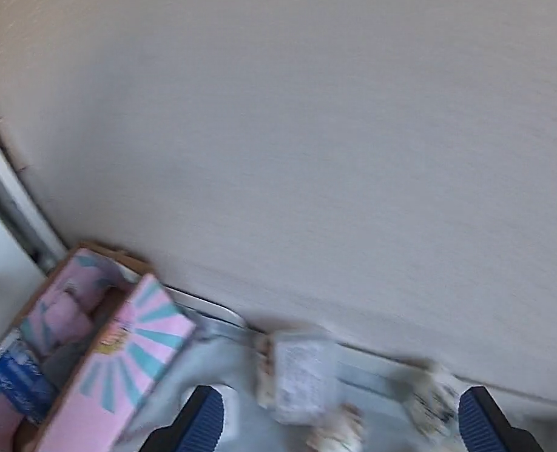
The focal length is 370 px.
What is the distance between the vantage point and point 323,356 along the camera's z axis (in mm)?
301

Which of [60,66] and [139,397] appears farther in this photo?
[139,397]

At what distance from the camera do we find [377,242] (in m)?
0.21

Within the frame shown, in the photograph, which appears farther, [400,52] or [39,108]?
[39,108]

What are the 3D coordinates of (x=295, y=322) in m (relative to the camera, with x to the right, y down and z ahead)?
(0.014, 0.088, 0.331)

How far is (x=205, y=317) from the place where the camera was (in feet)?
1.34

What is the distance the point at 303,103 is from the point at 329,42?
36 millimetres

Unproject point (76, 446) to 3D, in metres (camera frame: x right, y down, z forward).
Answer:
(-0.214, 0.205, 0.285)

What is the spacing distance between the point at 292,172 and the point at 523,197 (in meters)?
0.12

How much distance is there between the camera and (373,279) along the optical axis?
239 mm

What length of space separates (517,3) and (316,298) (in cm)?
24.6

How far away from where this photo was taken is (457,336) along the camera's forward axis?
23.7 centimetres

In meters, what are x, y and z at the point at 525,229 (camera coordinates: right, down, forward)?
(0.119, -0.002, 0.153)

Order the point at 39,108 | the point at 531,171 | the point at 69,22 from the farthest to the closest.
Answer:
the point at 39,108 > the point at 69,22 > the point at 531,171

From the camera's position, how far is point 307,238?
0.803 feet

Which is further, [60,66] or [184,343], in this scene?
[184,343]

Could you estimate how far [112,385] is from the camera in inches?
12.98

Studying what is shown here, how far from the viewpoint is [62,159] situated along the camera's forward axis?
13.62 inches

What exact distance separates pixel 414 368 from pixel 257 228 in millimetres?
181

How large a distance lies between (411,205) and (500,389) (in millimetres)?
203

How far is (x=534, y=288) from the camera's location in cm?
17.2

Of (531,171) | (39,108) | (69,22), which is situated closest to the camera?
(531,171)

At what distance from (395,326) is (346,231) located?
97 mm
